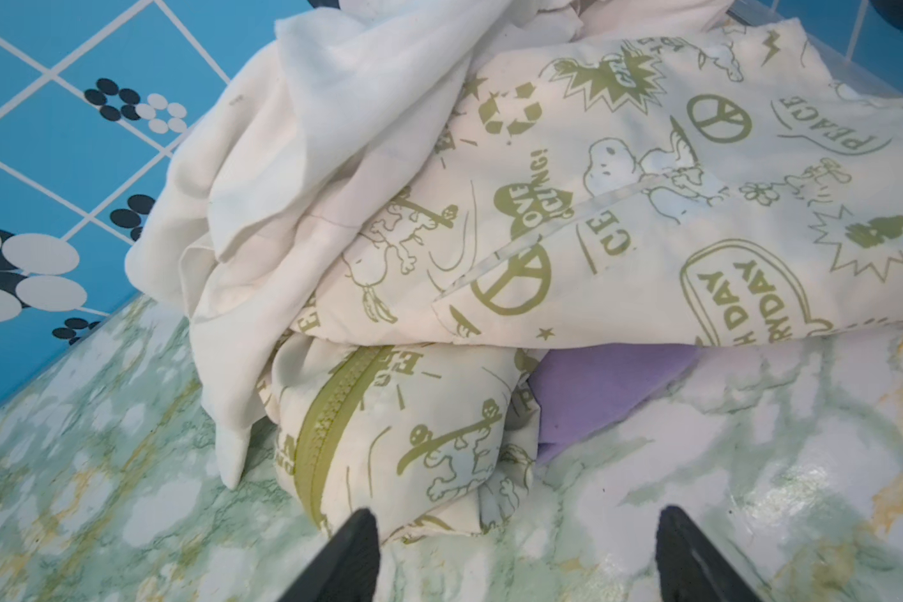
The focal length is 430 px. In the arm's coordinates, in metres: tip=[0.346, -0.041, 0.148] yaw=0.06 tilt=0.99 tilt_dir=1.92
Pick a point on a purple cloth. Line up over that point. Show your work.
Purple cloth: at (596, 384)
Spot straight below the gripper: (618, 518)
Error right in the picture ≈ 0.000 m
Error up in the picture ≈ 0.055 m
Picture right, in the arm's axes = (cos(yaw), sin(yaw)) = (cos(0.06), sin(0.06)) = (0.998, 0.060)
Picture up, in the arm's axes = (-sin(yaw), cos(yaw)) = (-0.060, 0.998)
Move = error right × picture right + error up × picture up = 0.000 × (0.998, 0.060) + 0.055 × (-0.060, 0.998) = (-0.003, 0.055) m
Target = tip + move = (0.346, -0.041) + (-0.003, 0.055) = (0.343, 0.014) m
Distance to move = √((-0.003)² + 0.055²) = 0.055 m
Already lined up (within 0.02 m)? 0.055 ≥ 0.02, so no
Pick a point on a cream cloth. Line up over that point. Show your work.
Cream cloth: at (730, 193)
Spot straight below the gripper: (618, 518)
Error right in the picture ≈ 0.068 m
Error up in the picture ≈ 0.103 m
Picture right, in the arm's axes = (cos(yaw), sin(yaw)) = (cos(0.06), sin(0.06)) = (0.998, 0.060)
Picture up, in the arm's axes = (-sin(yaw), cos(yaw)) = (-0.060, 0.998)
Move = error right × picture right + error up × picture up = 0.068 × (0.998, 0.060) + 0.103 × (-0.060, 0.998) = (0.062, 0.107) m
Target = tip + move = (0.346, -0.041) + (0.062, 0.107) = (0.408, 0.066) m
Distance to move = √(0.062² + 0.107²) = 0.124 m
Already lined up (within 0.02 m)? 0.124 ≥ 0.02, so no
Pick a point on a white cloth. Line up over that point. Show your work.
White cloth: at (331, 113)
Spot straight below the gripper: (618, 518)
Error right in the picture ≈ -0.062 m
Error up in the picture ≈ 0.126 m
Picture right, in the arm's axes = (cos(yaw), sin(yaw)) = (cos(0.06), sin(0.06)) = (0.998, 0.060)
Picture up, in the arm's axes = (-sin(yaw), cos(yaw)) = (-0.060, 0.998)
Move = error right × picture right + error up × picture up = -0.062 × (0.998, 0.060) + 0.126 × (-0.060, 0.998) = (-0.069, 0.122) m
Target = tip + move = (0.346, -0.041) + (-0.069, 0.122) = (0.277, 0.081) m
Distance to move = √((-0.069)² + 0.122²) = 0.140 m
Already lined up (within 0.02 m)? 0.140 ≥ 0.02, so no
